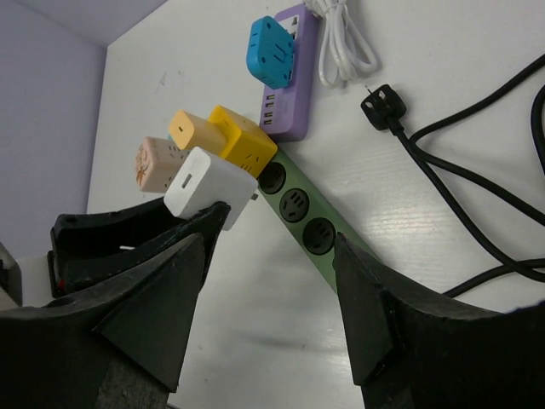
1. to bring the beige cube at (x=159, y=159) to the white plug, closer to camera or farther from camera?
closer
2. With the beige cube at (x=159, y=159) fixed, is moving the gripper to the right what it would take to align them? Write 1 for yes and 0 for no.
0
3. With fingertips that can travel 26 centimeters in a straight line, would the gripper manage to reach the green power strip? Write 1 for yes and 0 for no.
1
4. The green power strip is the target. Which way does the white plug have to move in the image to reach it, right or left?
right
